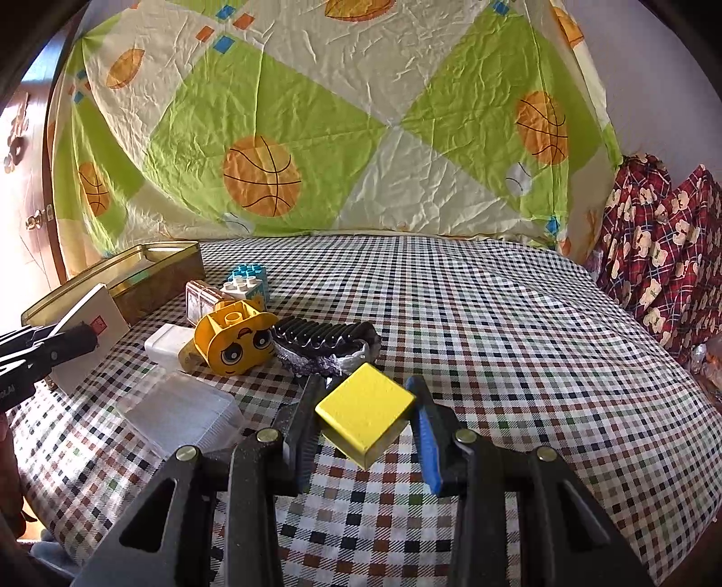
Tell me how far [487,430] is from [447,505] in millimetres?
56

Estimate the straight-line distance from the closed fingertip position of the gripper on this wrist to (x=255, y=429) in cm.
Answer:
7.4

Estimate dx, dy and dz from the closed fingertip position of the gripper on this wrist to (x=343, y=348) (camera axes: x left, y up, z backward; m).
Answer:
(0.012, 0.017, -0.017)

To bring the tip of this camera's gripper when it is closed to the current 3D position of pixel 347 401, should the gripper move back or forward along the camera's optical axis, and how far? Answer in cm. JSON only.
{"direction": "back", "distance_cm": 3.6}

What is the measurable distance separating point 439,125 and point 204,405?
20.08 inches

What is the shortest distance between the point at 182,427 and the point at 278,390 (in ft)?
0.230

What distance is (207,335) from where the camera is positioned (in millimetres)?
174

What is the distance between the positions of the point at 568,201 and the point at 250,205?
63.4 cm

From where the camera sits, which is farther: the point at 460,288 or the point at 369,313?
the point at 460,288

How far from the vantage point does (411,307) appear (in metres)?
0.275

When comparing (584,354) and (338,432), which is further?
(584,354)

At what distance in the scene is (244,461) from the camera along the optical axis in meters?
0.061

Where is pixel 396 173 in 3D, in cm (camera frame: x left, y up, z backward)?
(-5.7, 24.0, -43.9)

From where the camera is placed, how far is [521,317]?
0.257 m

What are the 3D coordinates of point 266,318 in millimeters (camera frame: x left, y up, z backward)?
(68, -5, -184)

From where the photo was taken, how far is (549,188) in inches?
16.59

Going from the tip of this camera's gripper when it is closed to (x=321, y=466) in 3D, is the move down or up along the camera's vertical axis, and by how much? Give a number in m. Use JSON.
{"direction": "down", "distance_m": 0.043}

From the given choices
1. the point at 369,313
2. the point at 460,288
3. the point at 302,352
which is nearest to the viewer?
the point at 302,352

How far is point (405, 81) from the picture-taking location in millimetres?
355

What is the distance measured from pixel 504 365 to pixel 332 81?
494mm

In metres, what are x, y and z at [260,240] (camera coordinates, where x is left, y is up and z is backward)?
(0.207, 0.141, -0.516)

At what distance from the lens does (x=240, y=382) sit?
0.178 m

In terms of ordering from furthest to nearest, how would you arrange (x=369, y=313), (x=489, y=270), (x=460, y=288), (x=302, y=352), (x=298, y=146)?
(x=298, y=146) > (x=489, y=270) > (x=460, y=288) > (x=369, y=313) > (x=302, y=352)

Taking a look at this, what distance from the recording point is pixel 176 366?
0.175m

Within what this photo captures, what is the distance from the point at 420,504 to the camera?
10.4 cm

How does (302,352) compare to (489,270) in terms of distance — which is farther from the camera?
(489,270)

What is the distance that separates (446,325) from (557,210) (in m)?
0.427
